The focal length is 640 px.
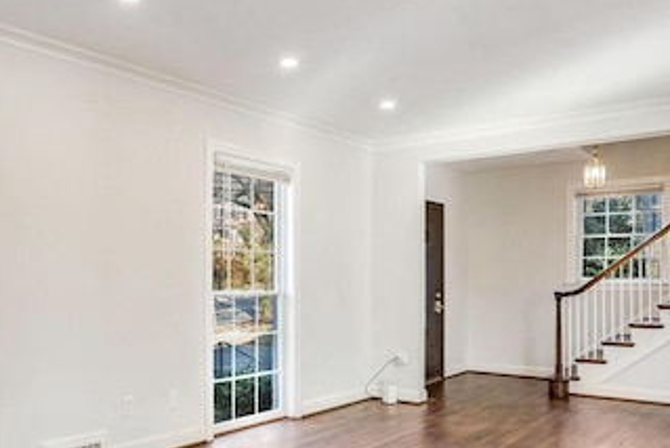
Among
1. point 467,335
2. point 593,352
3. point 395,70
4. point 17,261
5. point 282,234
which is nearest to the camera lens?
point 17,261

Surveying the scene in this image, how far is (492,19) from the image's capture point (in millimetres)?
3738

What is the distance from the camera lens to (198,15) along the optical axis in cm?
357

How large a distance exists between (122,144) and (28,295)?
1215 millimetres

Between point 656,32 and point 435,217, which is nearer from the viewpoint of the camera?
point 656,32

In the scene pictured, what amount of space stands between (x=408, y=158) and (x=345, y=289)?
1475 millimetres

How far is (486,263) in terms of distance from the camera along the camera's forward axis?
8653mm

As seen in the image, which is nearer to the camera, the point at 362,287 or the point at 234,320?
the point at 234,320

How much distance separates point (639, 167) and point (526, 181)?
129cm

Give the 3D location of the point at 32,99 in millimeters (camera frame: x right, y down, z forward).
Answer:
(-1827, -739, 3791)

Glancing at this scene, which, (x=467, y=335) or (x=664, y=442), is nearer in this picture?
(x=664, y=442)

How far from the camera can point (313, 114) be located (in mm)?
5738

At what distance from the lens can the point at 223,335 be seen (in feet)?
16.8

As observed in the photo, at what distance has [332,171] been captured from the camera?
20.7 feet

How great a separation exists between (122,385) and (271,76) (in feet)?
7.86

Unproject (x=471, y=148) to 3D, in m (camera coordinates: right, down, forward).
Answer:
(1.27, -0.70, 6.30)

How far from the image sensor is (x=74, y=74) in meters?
4.03

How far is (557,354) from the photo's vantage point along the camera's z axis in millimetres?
7087

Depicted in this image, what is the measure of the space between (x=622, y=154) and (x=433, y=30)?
4.80 m

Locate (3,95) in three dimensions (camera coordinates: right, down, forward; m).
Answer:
(-1.94, -0.74, 3.65)

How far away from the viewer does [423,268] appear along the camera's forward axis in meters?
6.61

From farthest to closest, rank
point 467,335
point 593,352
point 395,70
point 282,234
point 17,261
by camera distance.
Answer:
point 467,335 > point 593,352 > point 282,234 > point 395,70 > point 17,261

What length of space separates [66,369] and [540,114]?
171 inches
